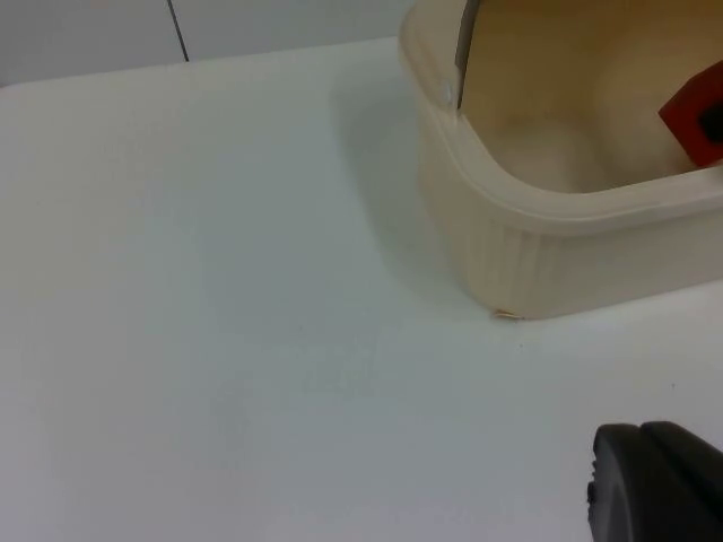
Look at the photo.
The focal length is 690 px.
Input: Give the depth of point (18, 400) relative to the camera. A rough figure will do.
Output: Point (18, 400) sits about 49 cm away.
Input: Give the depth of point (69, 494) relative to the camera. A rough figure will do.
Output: Point (69, 494) sits about 45 cm away.
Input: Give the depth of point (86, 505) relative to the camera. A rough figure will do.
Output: Point (86, 505) sits about 44 cm away.
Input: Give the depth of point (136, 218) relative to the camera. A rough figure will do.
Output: Point (136, 218) sits about 59 cm away.
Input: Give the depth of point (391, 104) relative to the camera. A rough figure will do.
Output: Point (391, 104) sits about 66 cm away.
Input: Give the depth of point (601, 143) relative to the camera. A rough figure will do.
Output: Point (601, 143) sits about 62 cm away.
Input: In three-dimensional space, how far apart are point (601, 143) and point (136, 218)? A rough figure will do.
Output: I get 41 cm.
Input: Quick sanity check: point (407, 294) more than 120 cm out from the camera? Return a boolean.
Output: False
